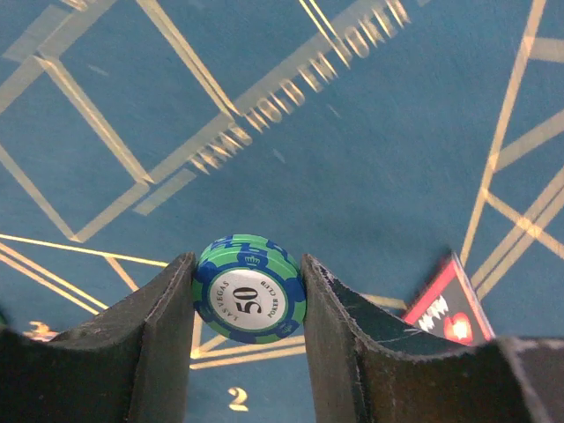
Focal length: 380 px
Query: The surface at (110, 262) — depth in cm? Answer in JSON.
Result: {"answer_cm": 22.8}
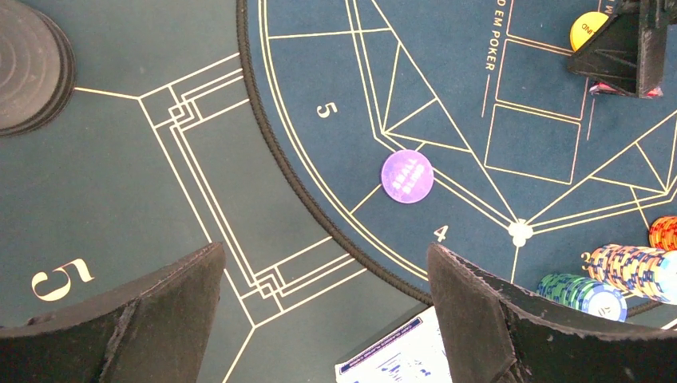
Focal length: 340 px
Query: The surface at (153, 205) — depth in cm? Answer in JSON.
Result: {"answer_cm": 28.6}
